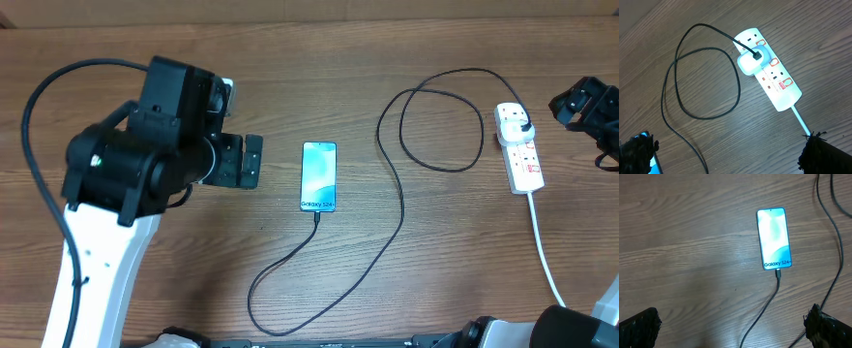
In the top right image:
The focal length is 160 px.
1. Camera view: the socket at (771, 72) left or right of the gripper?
right
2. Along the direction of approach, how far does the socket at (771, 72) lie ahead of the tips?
10.3 inches
